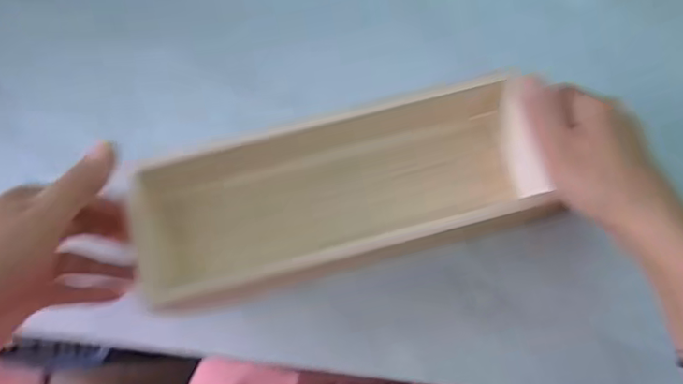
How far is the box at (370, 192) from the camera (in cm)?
39.4
